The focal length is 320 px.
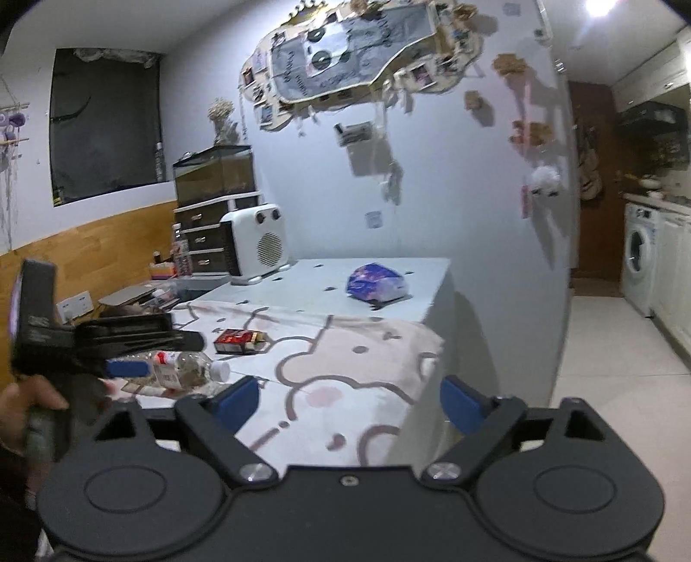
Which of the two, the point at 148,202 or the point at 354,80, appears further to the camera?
the point at 148,202

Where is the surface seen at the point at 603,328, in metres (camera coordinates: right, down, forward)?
(1.764, 0.197, 1.753)

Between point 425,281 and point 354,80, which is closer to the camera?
point 425,281

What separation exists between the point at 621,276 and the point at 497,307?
2.32 metres

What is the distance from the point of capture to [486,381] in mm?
1125

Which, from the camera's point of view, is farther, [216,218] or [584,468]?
[216,218]

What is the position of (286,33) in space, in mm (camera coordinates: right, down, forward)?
(-257, -1039, 916)

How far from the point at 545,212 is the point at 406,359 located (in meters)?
0.73

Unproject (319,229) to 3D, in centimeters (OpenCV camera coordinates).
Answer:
(-12.4, -26.7, 118.9)

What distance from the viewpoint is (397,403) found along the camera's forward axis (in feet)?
1.29

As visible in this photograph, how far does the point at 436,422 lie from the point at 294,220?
905mm

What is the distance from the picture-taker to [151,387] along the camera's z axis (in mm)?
450

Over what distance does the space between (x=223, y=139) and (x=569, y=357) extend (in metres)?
2.10

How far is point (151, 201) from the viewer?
1286 millimetres

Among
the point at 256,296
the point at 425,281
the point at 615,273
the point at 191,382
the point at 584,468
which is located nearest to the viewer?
the point at 584,468

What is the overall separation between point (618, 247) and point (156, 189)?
3.60m

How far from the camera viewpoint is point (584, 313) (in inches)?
79.19

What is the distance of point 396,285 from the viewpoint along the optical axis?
69.6 centimetres

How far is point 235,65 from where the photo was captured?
105.1 cm

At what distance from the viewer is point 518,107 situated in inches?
29.45

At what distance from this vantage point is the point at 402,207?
1.03 metres

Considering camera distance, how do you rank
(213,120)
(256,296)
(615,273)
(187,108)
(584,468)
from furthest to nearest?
(615,273) → (187,108) → (213,120) → (256,296) → (584,468)

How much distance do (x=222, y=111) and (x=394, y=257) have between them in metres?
0.90
